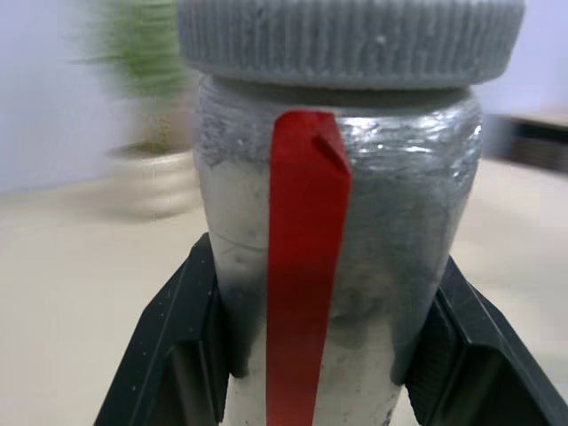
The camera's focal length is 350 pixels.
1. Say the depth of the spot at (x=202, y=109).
2.4in
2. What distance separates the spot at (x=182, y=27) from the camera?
2.4in
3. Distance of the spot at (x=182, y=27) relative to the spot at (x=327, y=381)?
2.7in
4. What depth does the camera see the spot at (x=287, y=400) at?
2.7in
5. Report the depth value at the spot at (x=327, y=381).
2.5in
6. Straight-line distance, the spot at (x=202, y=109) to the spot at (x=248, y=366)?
1.9in
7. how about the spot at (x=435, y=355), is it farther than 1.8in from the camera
yes
